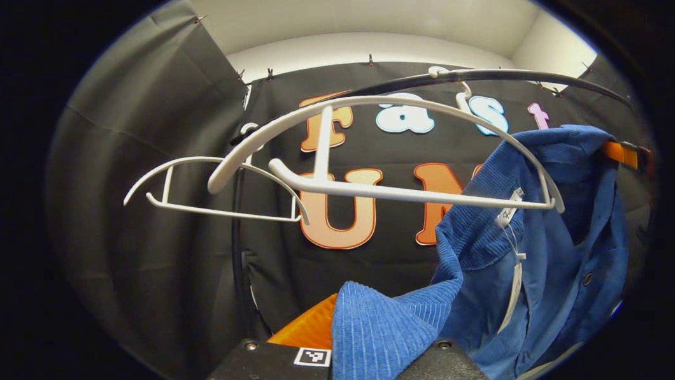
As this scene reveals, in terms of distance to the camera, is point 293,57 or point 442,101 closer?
point 442,101

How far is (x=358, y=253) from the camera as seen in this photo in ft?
2.20

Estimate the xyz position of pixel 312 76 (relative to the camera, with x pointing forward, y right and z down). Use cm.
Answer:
(81.0, -12.2, -60.1)

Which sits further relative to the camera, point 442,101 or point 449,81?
point 442,101

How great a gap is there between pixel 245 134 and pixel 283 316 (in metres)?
0.82

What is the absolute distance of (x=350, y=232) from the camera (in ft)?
2.20

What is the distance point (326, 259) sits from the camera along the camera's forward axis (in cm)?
68.6

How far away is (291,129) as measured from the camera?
76.5cm

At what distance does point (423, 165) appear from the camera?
0.64 m

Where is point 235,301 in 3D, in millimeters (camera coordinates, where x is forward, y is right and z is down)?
(579, -387, 464)

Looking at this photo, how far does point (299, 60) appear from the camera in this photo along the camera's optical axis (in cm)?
114.6

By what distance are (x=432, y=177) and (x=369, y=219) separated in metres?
0.27

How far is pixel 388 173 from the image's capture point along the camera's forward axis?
66.3cm

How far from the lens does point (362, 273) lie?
25.93 inches

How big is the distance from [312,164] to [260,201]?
0.26 metres

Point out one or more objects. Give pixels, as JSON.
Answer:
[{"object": "dark rail", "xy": [502, 76]}, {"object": "white hanger", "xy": [381, 190]}, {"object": "paper tag", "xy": [513, 295]}, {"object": "blue jacket", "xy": [540, 263]}]

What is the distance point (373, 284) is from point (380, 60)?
1.14m

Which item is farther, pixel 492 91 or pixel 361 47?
pixel 361 47
